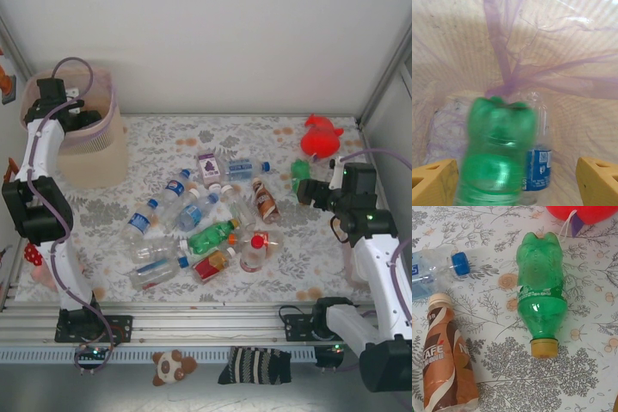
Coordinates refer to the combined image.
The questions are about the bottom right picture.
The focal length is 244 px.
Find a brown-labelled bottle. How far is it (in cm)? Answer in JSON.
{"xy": [445, 361], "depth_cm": 27.0}
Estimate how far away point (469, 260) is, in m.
0.388
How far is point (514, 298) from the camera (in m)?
0.348
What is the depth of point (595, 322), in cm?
31.3
